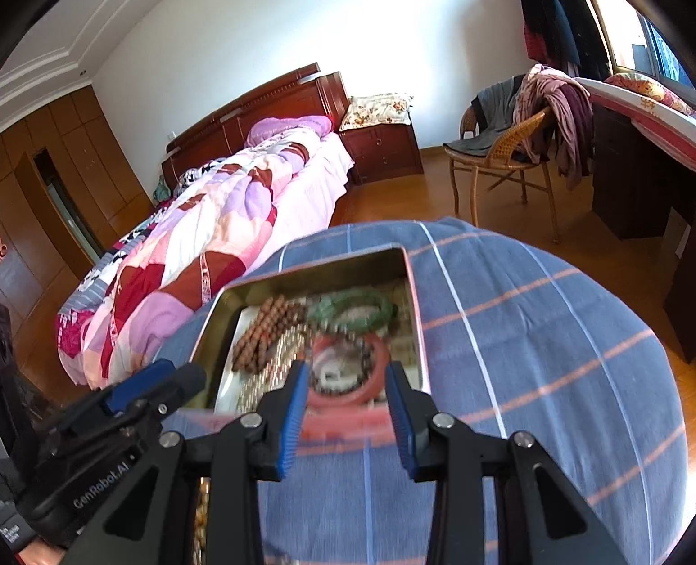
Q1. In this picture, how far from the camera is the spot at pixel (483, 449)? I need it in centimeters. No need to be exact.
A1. Roughly 7 centimeters

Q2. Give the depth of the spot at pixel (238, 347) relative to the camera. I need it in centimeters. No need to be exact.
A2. Roughly 24 centimeters

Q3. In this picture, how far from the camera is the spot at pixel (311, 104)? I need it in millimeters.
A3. Roughly 1790 millimeters

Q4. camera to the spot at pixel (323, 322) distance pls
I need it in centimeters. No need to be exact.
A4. Roughly 22 centimeters

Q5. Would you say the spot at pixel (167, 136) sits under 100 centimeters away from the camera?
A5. No

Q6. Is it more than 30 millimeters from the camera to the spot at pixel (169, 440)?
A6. Yes

